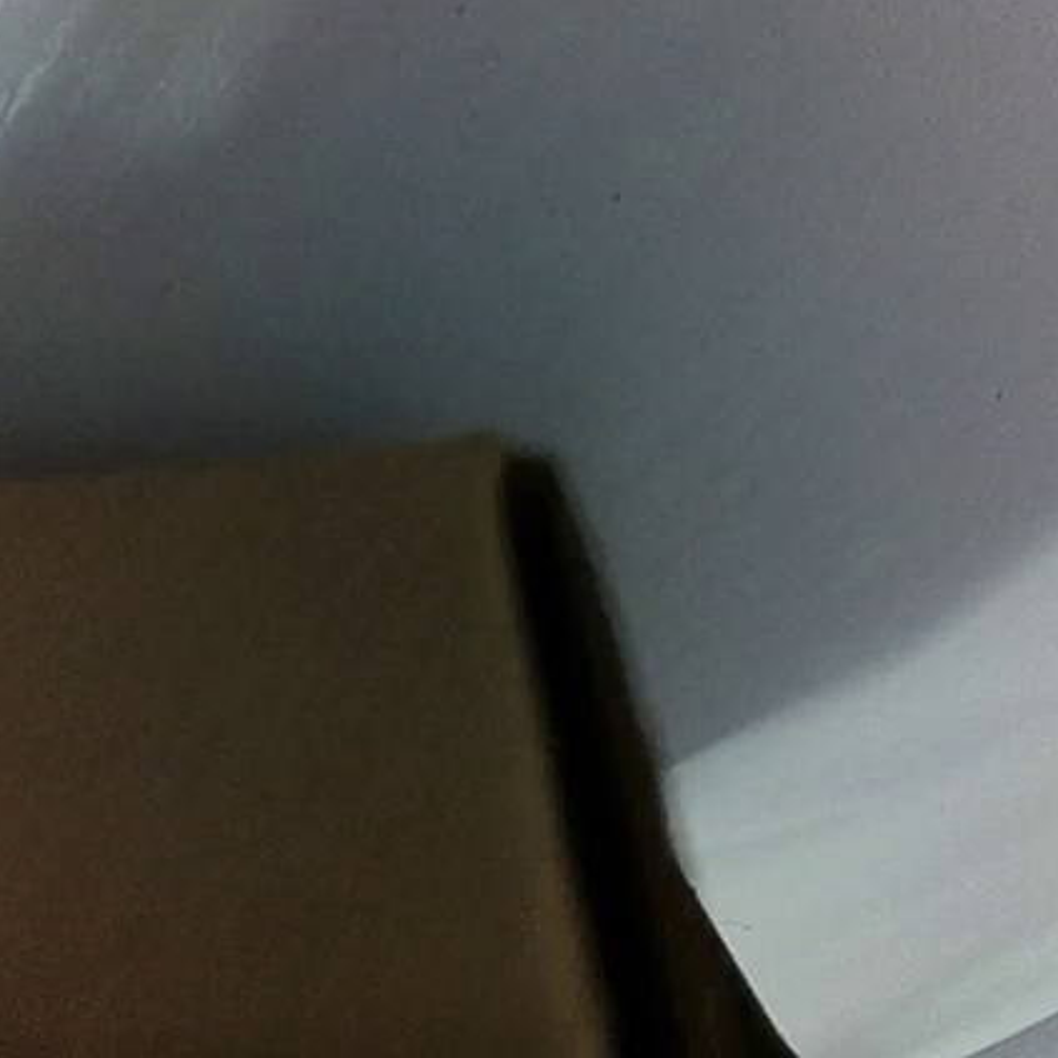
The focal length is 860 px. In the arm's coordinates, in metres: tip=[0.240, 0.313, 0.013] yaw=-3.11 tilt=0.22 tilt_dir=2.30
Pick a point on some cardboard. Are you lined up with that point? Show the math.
Cardboard: at (226, 759)
Where the gripper would land: (536, 780)
Error right in the picture: about -0.026 m
Error up in the picture: about 0.046 m
Picture right, in the arm's axes = (cos(yaw), sin(yaw)) = (cos(-3.11), sin(-3.11)) = (-1.000, -0.032)
Picture up, in the arm's axes = (-sin(yaw), cos(yaw)) = (0.032, -1.000)
Move = error right * picture right + error up * picture up = -0.026 * (-1.000, -0.032) + 0.046 * (0.032, -1.000) = (0.027, -0.045) m
Goal = tip + move = (0.240, 0.313) + (0.027, -0.045) = (0.267, 0.268) m
Length of the move = sqrt(0.027^2 + (-0.045)^2) = 0.052 m
Lined up (within 0.02 m)? 0.052 >= 0.02, so no
